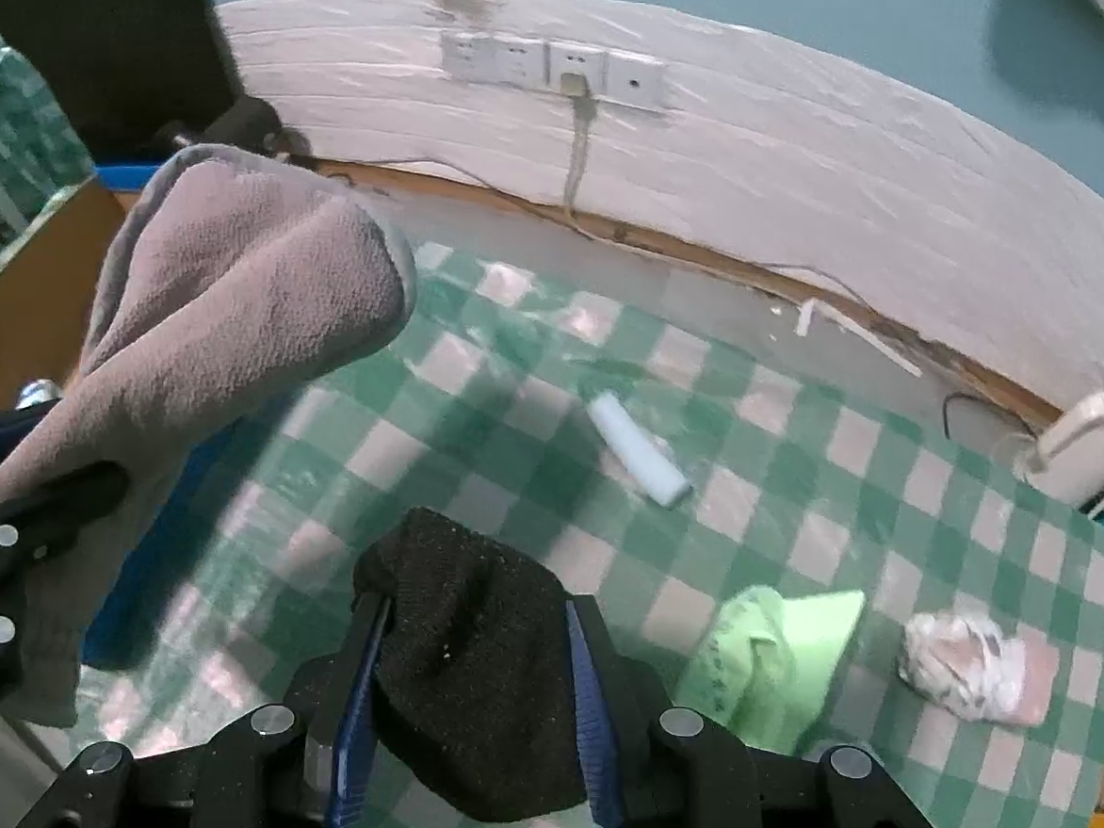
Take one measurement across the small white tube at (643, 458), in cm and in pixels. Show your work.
Actual size ≈ 7.1 cm
Opposite edges: (593, 400), (679, 500)
Apparent size = √((679 - 593)² + (500 - 400)²) = 132 px
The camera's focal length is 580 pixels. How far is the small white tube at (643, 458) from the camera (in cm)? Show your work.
Depth = focal length × actual size / apparent size = 580 × 7.1 / 132 = 31.2 cm
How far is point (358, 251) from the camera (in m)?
0.157
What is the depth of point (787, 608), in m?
0.270
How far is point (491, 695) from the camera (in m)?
0.099
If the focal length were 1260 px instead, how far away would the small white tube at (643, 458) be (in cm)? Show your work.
Depth = focal length × actual size / apparent size = 1260 × 7.1 / 132 = 67.8 cm
